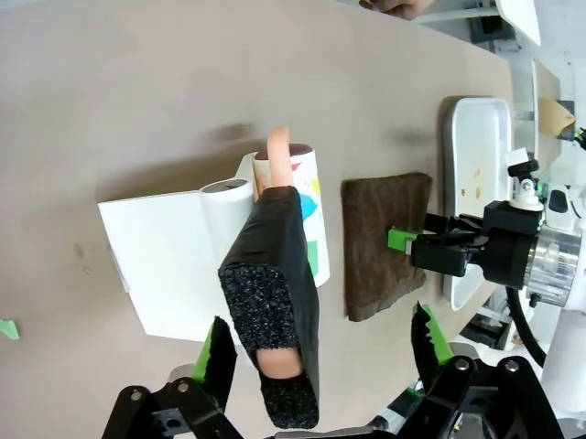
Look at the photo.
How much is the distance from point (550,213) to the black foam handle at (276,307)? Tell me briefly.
About 29.9 cm, straight-line.
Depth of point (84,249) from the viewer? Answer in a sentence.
Point (84,249) sits about 18.6 cm away.
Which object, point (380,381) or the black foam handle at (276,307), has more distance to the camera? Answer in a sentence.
That would be point (380,381).
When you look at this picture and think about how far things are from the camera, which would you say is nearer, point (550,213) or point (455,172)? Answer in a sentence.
Point (550,213) is closer.
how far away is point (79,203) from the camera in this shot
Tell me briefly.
17.8 cm.
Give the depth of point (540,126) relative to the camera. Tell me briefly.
About 141.2 cm.
